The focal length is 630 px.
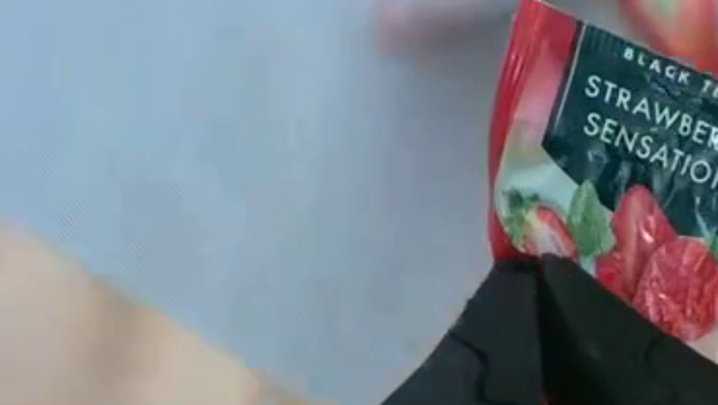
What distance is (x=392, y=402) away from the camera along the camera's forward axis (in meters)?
0.063

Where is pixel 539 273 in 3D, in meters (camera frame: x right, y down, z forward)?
(0.028, 0.011, 0.094)

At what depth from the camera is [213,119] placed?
19.4cm

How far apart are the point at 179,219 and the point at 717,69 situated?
156mm

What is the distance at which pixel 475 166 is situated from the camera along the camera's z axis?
17.7 centimetres

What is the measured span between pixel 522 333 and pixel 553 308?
0.011 metres

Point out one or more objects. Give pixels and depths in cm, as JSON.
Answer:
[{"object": "red sachet", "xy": [658, 207], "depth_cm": 11.4}]

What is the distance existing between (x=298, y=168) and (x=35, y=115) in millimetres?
82

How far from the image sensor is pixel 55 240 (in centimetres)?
20.2

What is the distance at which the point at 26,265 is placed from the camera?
0.204m

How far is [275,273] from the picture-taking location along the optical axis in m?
0.187

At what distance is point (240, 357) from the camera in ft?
0.619

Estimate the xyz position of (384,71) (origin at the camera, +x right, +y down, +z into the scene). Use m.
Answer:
(0.008, -0.038, 0.184)

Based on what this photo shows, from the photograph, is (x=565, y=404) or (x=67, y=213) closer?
(x=565, y=404)

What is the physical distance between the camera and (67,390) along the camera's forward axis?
199 millimetres

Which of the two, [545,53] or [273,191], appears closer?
[545,53]

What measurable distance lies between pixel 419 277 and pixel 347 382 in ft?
0.115

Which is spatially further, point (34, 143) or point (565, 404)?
point (34, 143)
